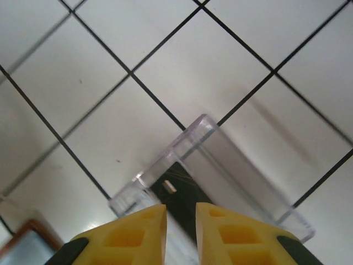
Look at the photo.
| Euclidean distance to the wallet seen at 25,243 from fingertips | 0.20m. |
